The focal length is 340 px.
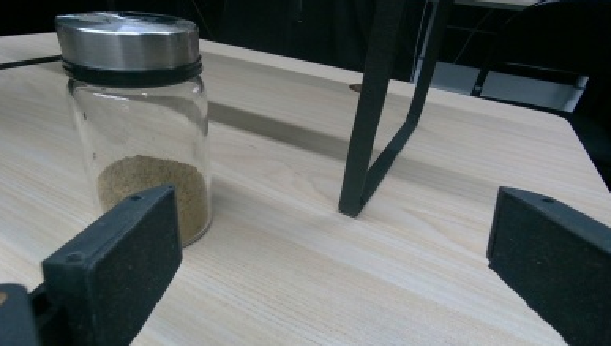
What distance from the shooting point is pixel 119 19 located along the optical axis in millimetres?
91

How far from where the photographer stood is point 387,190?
160 mm

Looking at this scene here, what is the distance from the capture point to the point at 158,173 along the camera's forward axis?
0.099 metres

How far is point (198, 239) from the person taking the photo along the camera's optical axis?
118 mm

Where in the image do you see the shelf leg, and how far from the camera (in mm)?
[370,105], 113 mm

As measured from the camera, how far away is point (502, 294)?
11.0 cm

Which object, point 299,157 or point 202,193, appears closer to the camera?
point 202,193

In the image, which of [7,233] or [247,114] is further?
[247,114]

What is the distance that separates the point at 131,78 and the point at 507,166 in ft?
0.632

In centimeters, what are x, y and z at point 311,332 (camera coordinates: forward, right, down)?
(9.2, 0.2, 4.3)

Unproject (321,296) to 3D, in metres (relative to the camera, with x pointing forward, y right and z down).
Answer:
(0.103, 0.005, 0.037)

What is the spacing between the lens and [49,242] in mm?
110

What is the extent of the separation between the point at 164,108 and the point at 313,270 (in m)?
0.067

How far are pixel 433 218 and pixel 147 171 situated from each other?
110 millimetres

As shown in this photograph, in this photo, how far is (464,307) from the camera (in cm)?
10.5

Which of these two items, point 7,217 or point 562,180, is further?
point 562,180

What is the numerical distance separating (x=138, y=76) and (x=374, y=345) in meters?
0.092

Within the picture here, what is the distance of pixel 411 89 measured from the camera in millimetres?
326
